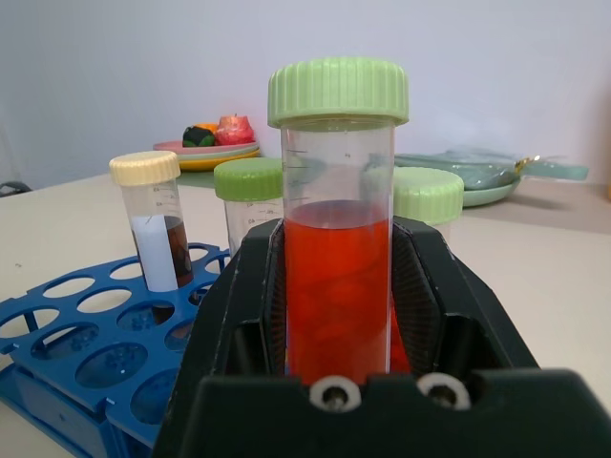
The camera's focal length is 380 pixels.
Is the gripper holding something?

Yes, it is holding a capped tube.

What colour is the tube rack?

Blue.

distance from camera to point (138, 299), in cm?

20.0

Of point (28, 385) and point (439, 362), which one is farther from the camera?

point (28, 385)

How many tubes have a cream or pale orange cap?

Just one.

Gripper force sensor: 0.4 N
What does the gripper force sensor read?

0.4 N.

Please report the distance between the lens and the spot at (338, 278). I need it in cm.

8.8

